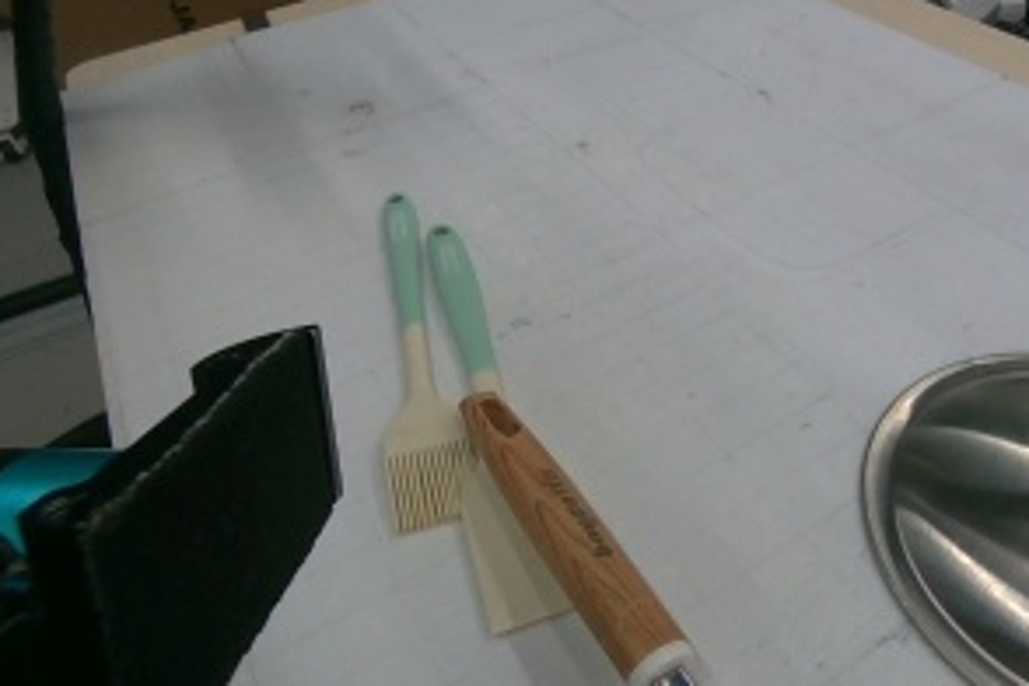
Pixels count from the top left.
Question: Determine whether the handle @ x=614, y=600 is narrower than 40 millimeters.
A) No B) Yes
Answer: B

